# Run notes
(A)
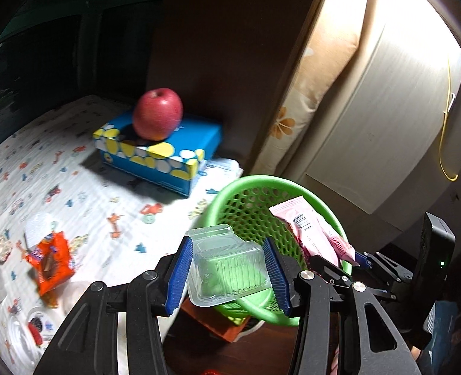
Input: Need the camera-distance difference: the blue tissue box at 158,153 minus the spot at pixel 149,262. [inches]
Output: around 1.5 inches
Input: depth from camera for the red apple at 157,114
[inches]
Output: around 9.7 inches
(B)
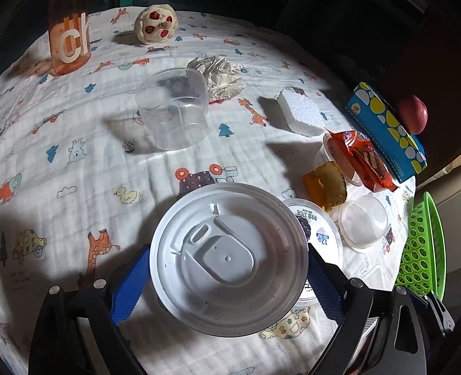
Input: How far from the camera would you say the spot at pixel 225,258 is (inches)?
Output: around 4.3 inches
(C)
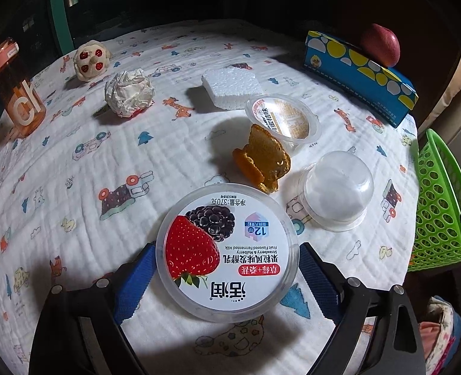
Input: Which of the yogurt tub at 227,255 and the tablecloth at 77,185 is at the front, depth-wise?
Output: the yogurt tub
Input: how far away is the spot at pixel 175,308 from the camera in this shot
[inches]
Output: around 3.8 inches
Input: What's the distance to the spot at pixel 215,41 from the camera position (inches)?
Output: around 13.3 inches
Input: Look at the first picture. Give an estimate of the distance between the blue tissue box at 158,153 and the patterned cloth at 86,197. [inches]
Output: around 6.9 inches
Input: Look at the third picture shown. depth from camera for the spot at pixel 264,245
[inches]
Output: around 4.2 inches
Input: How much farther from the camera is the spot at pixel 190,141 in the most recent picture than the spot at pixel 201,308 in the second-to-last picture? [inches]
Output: 3.0 inches
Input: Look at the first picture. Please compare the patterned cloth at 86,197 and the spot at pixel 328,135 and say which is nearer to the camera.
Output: the patterned cloth at 86,197
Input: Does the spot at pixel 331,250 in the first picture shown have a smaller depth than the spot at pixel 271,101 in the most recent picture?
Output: no
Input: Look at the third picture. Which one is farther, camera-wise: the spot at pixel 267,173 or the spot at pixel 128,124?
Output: the spot at pixel 128,124
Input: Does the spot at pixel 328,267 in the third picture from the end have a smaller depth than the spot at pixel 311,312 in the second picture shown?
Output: no
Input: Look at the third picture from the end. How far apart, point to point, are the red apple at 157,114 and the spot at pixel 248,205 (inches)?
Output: around 9.6 inches
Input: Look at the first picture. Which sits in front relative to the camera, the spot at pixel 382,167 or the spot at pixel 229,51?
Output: the spot at pixel 229,51
